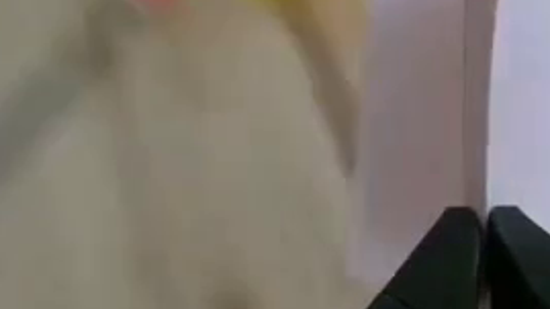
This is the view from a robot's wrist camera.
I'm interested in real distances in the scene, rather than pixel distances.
Query: Please compute the straight-line distance between pixel (315, 267) and pixel (90, 13).
Result: ~7.4 in
Query: Which object has the greater depth, pixel (336, 113) or pixel (107, 201)?
Result: pixel (107, 201)
Query: Which one is less deep in the scene, pixel (348, 84) or pixel (463, 209)?
Result: pixel (463, 209)
Query: From the viewpoint of this shot, is pixel (90, 13) under 32 in away?
Result: yes
Query: Let me know the depth of pixel (189, 54).
Result: ~12.7 in
Query: Find the depth of pixel (315, 267).
Result: ~10.2 in
Query: Measure how far pixel (336, 113) and pixel (463, 209) are from each other.
Result: ~6.9 in
